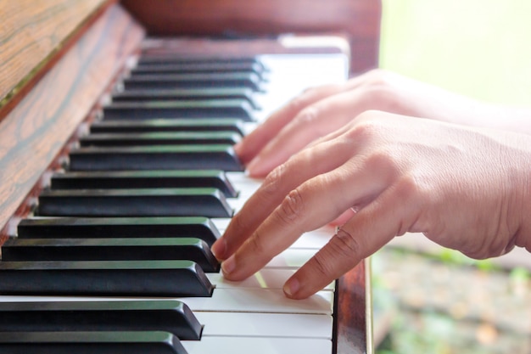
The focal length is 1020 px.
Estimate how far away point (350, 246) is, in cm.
41.2
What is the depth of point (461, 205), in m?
0.413
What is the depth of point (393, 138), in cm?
43.6
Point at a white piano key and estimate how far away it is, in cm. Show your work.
Location: (261, 301)
Endpoints: (178, 298), (332, 303)
Size in the image = sqrt((332 - 178)^2 + (303 - 298)^2) = 154 px
Real size: about 6.4 cm
Depth = focal length * real size / size in the image = 1020 * 6.4 / 154 = 42.4 cm
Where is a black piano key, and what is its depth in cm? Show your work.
Location: (119, 228)
Endpoints: (17, 227), (219, 232)
Size in the image = sqrt((219 - 17)^2 + (232 - 227)^2) = 202 px
Real size: about 9.2 cm
Depth = focal length * real size / size in the image = 1020 * 9.2 / 202 = 46.5 cm
